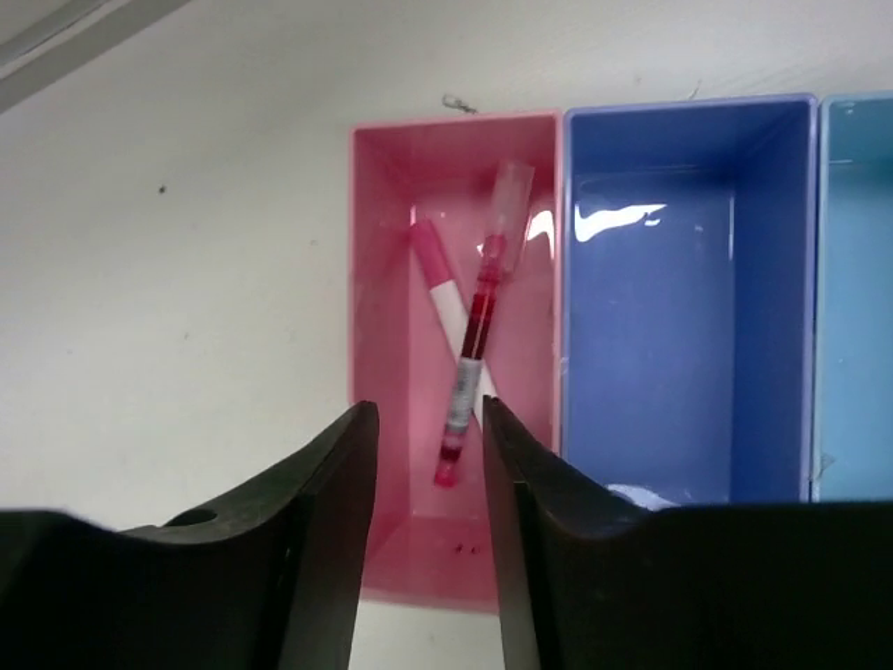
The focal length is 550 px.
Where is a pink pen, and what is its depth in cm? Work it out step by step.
Pixel: (504, 243)
Edges: (452, 485), (520, 164)
Span in the image = sqrt((520 - 452)**2 + (485 - 164)**2) = 328 px
True span ~ 14.2 cm
Depth = focal length * true span / span in the image = 550 * 14.2 / 328 = 23.8 cm
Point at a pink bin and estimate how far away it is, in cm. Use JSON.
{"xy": [426, 168], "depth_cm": 22.3}
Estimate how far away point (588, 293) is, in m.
0.240
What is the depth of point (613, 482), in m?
0.239
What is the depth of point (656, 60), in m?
0.238
